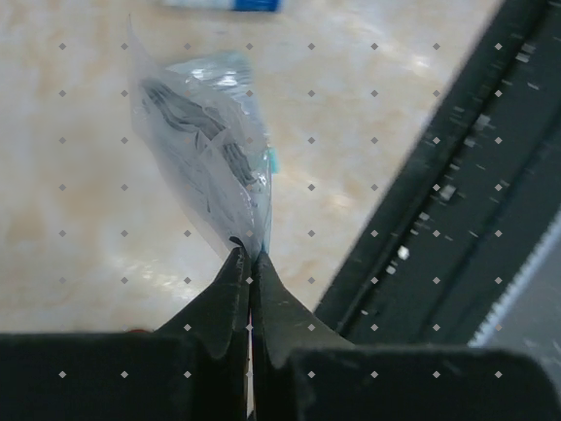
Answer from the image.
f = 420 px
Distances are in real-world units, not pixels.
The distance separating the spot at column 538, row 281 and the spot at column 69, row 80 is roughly 437 millimetres.
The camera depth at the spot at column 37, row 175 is 296 millimetres.
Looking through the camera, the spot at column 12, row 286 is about 311 millimetres away.
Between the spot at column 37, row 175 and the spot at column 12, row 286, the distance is 92 millimetres.
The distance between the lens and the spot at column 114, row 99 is 295 millimetres.
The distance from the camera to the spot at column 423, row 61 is 338 millimetres.
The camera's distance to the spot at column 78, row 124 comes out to 293 millimetres.
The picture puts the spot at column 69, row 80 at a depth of 285 millimetres.
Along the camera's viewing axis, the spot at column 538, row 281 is 408 millimetres out.
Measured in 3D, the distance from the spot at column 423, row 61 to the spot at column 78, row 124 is 268 millimetres.
